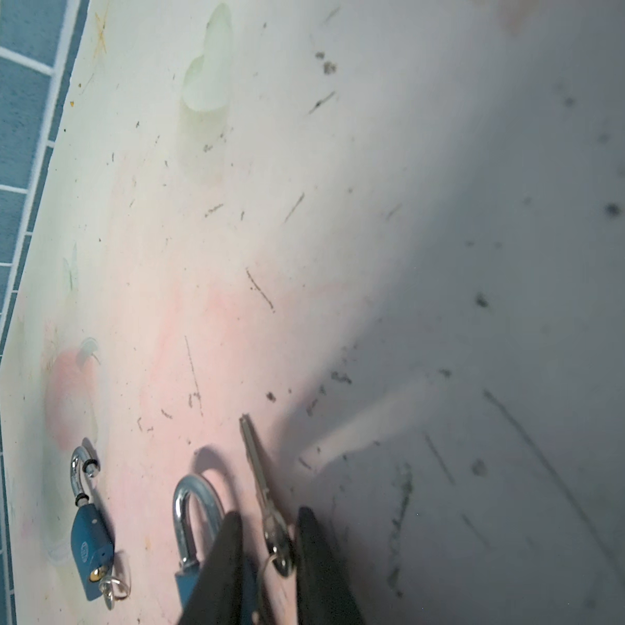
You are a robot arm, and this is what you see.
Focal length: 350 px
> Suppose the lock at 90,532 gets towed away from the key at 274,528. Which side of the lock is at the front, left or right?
Left
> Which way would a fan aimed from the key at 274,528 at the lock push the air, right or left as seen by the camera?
Left
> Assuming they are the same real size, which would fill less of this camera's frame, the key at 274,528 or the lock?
The lock
